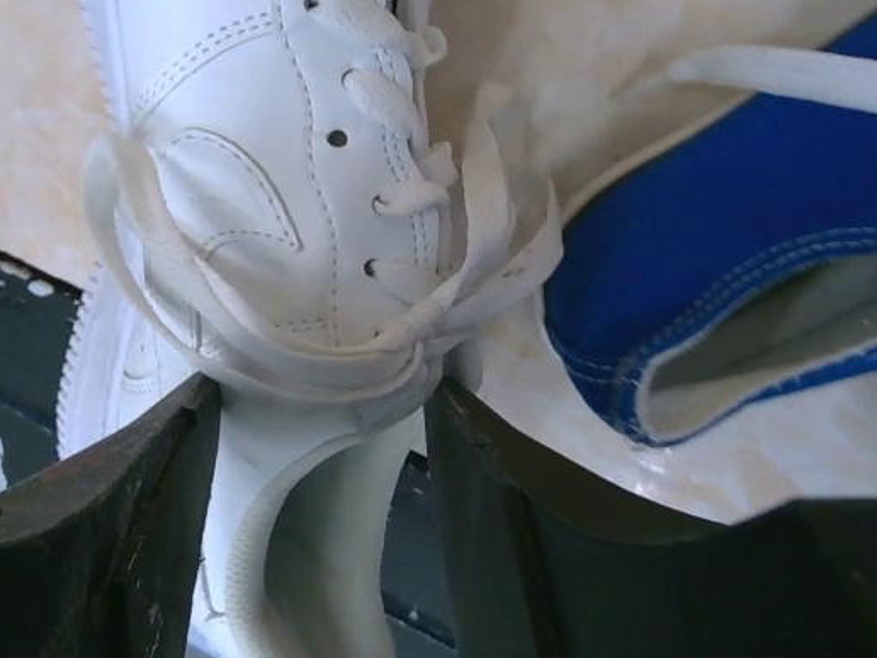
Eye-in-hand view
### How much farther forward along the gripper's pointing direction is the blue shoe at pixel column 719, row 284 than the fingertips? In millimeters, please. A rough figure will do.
The fingertips would come level with the blue shoe at pixel column 719, row 284 after a forward move of 17 millimeters.

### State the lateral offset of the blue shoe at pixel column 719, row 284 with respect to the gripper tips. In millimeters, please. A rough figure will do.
Relative to the jaws, the side-to-side position of the blue shoe at pixel column 719, row 284 is 87 millimeters to the right.

